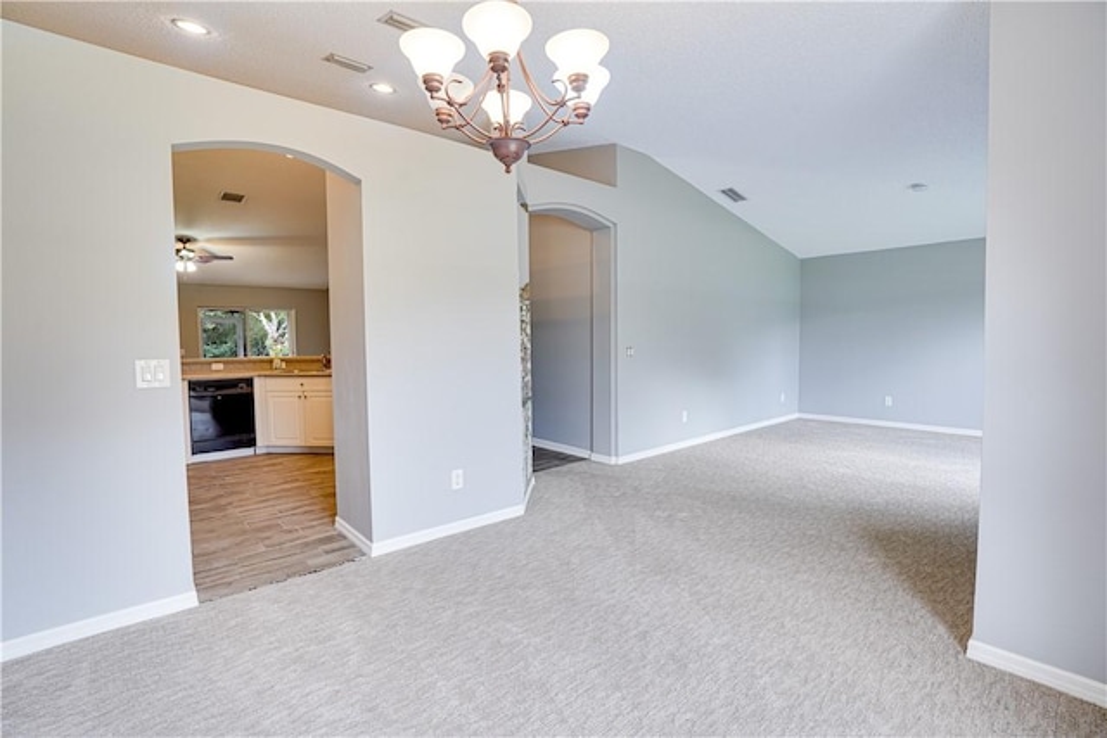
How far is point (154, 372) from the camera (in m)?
2.52
